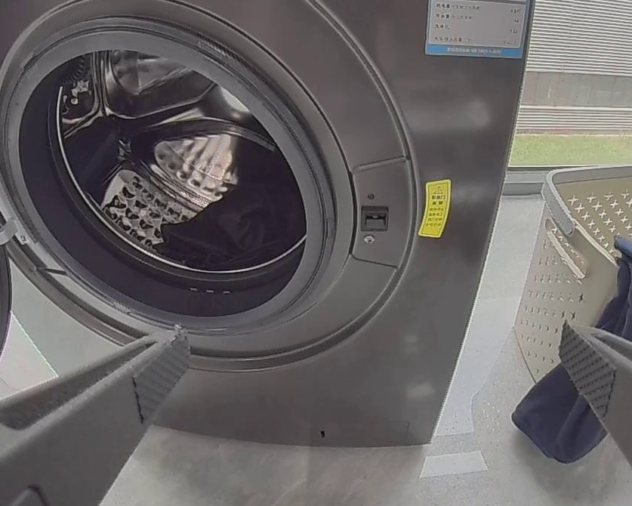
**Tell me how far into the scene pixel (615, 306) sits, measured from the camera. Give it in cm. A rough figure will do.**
39 cm

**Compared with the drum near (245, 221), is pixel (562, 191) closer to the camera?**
nope

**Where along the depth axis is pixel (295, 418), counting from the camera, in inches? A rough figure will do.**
22 in

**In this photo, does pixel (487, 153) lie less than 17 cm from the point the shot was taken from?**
nope

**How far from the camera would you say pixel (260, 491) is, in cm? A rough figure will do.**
59 cm

